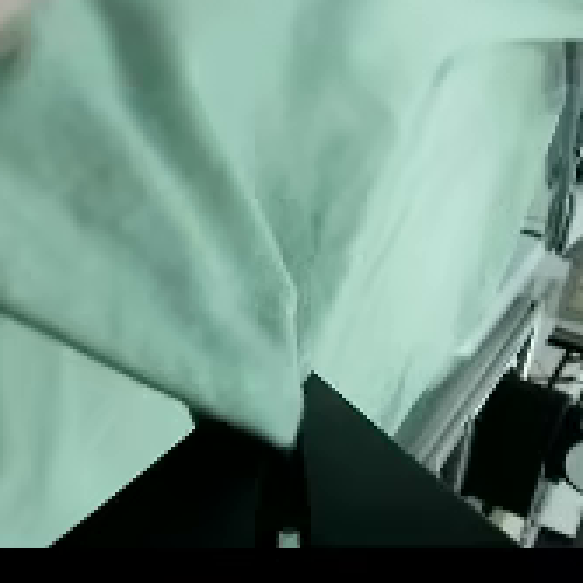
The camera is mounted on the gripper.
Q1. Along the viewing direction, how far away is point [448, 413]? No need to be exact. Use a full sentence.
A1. Measured from the camera, point [448, 413] is 74cm away.

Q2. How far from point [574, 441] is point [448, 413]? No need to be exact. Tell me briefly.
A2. Straight-line distance, point [448, 413] to point [574, 441]: 16cm.

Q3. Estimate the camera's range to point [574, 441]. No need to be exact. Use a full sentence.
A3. Point [574, 441] lies at roughly 81cm from the camera.

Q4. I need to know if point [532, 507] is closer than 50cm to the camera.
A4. no

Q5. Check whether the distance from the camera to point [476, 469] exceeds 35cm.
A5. yes

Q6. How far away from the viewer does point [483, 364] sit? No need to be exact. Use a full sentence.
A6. The distance between the lens and point [483, 364] is 80cm.

